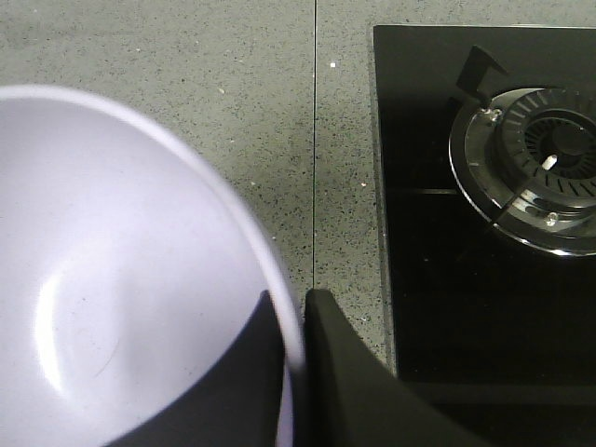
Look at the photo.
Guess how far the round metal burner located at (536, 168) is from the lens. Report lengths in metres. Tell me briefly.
That's 0.372 metres.
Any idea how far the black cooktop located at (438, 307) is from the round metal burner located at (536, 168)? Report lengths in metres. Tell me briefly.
Best guess: 0.139 metres.
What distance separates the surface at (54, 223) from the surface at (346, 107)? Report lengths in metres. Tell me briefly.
About 0.339 metres apart.
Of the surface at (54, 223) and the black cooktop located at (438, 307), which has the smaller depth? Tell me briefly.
The surface at (54, 223) is closer to the camera.
